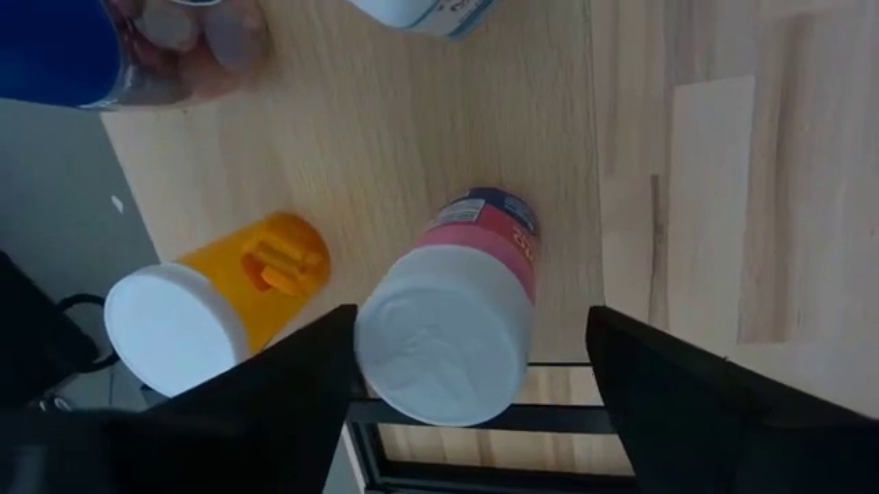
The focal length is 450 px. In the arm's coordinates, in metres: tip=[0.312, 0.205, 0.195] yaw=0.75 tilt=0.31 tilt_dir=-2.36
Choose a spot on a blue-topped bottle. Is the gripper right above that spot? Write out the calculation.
Blue-topped bottle: at (55, 50)
Where the gripper would land: (483, 328)
Gap right in the image ≈ -0.087 m
Gap up in the image ≈ 0.065 m
Image right, in the arm's axes = (cos(yaw), sin(yaw)) = (cos(0.75), sin(0.75)) = (0.732, 0.682)
Image up, in the arm's axes = (-sin(yaw), cos(yaw)) = (-0.682, 0.732)
Move = gap right · image right + gap up · image up = -0.087 · (0.732, 0.682) + 0.065 · (-0.682, 0.732) = (-0.108, -0.012) m
New position = tip + move = (0.312, 0.205) + (-0.108, -0.012) = (0.204, 0.193) m
Distance to move = √((-0.108)² + (-0.012)²) = 0.109 m
Lined up (within 0.02 m)? 0.109 ≥ 0.02, so no
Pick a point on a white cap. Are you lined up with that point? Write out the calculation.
White cap: at (447, 342)
Where the gripper would land: (483, 328)
Gap right in the image ≈ -0.004 m
Gap up in the image ≈ 0.006 m (measured parallel to the ground, though from here the point appears below the landing spot)
Image right, in the arm's axes = (cos(yaw), sin(yaw)) = (cos(0.75), sin(0.75)) = (0.732, 0.682)
Image up, in the arm's axes = (-sin(yaw), cos(yaw)) = (-0.682, 0.732)
Move = gap right · image right + gap up · image up = -0.004 · (0.732, 0.682) + 0.006 · (-0.682, 0.732) = (-0.007, 0.002) m
New position = tip + move = (0.312, 0.205) + (-0.007, 0.002) = (0.305, 0.207) m
Distance to move = √((-0.007)² + 0.002²) = 0.007 m
Lined up (within 0.02 m)? 0.007 < 0.02, so yes
